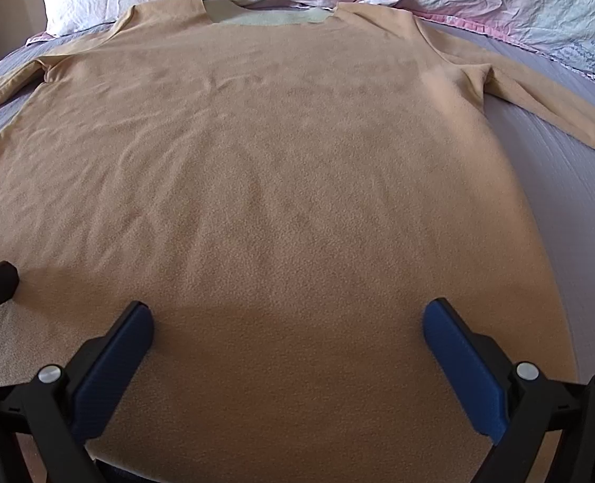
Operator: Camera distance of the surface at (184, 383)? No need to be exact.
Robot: 0.10 m
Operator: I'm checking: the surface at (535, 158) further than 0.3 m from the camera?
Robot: no
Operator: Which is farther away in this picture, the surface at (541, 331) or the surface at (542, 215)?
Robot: the surface at (542, 215)
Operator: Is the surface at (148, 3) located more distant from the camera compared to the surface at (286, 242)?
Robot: yes
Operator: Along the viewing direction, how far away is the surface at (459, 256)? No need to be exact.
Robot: 0.13 m
